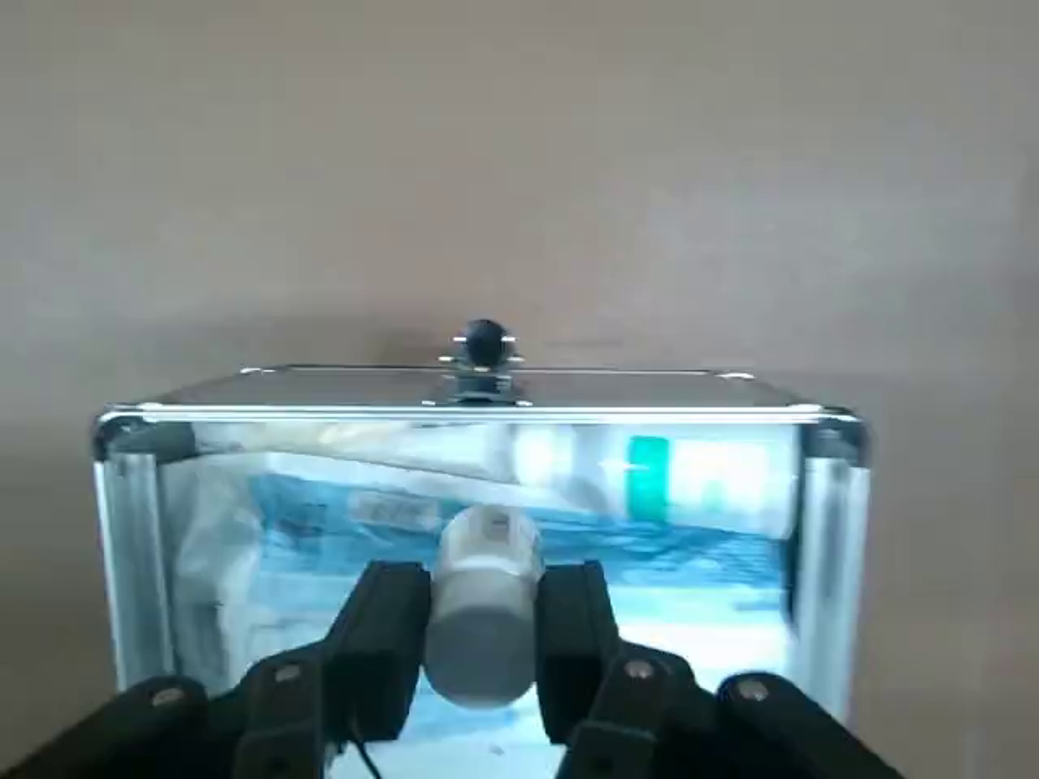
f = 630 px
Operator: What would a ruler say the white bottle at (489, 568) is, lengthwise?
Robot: about 1.8 inches
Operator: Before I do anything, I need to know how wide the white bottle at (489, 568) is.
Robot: about 0.8 inches
